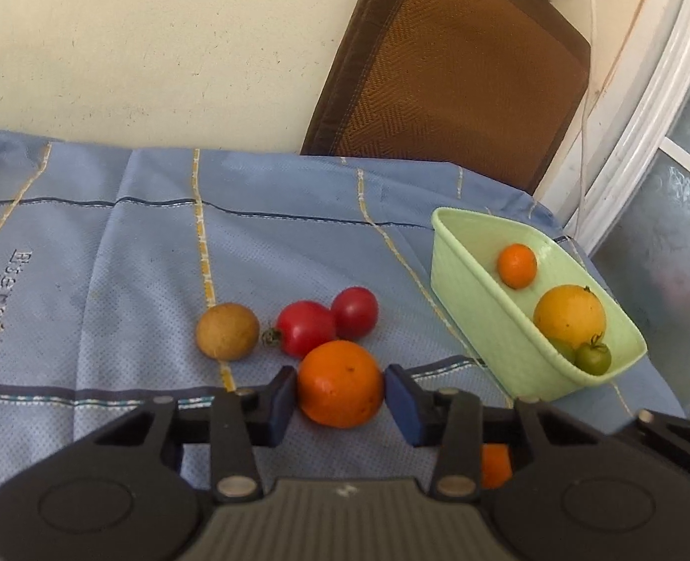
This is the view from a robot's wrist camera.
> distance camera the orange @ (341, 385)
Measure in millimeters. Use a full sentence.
Measured from the camera, the orange @ (341, 385) is 137 mm away.
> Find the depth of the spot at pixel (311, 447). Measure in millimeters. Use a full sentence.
The camera sees the spot at pixel (311, 447) at a depth of 148 mm.
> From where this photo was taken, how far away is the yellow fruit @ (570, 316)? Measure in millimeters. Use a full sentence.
The estimated depth of the yellow fruit @ (570, 316) from the camera is 235 mm.
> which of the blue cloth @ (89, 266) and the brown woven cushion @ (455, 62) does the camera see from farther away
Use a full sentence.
Of the blue cloth @ (89, 266) and the brown woven cushion @ (455, 62), the one sitting further away is the brown woven cushion.
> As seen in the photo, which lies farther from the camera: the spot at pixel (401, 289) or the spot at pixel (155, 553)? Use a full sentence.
Between the spot at pixel (401, 289) and the spot at pixel (155, 553), the object deeper in the scene is the spot at pixel (401, 289).
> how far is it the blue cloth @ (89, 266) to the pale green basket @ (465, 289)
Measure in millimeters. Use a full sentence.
distance from the blue cloth @ (89, 266) to the pale green basket @ (465, 289) is roughly 233 mm
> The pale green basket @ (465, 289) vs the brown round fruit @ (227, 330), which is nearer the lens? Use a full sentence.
Between the brown round fruit @ (227, 330) and the pale green basket @ (465, 289), the nearer to the camera turns out to be the brown round fruit.
